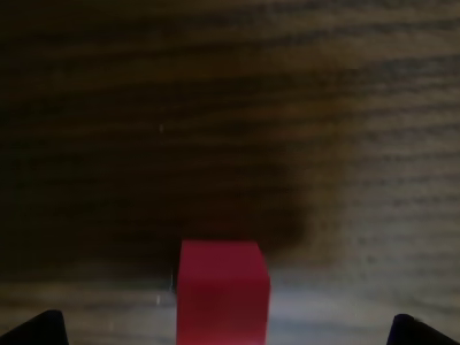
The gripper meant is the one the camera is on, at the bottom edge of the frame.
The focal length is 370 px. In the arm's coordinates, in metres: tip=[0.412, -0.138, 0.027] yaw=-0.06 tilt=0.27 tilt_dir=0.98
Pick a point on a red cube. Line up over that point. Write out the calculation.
Red cube: pixel (223, 284)
Spot straight below the gripper: (221, 326)
Offset right in the image ≈ 0.001 m
Offset up in the image ≈ 0.012 m
Image right, in the arm's axes = (cos(yaw), sin(yaw)) = (cos(-0.06), sin(-0.06)) = (0.998, -0.060)
Image up, in the arm's axes = (-sin(yaw), cos(yaw)) = (0.060, 0.998)
Move = offset right × image right + offset up × image up = 0.001 × (0.998, -0.060) + 0.012 × (0.060, 0.998) = (0.002, 0.012) m
Goal = tip + move = (0.412, -0.138) + (0.002, 0.012) = (0.414, -0.126) m
Distance to move = √(0.002² + 0.012²) = 0.012 m
Already lined up (within 0.02 m)? 0.012 < 0.02, so yes
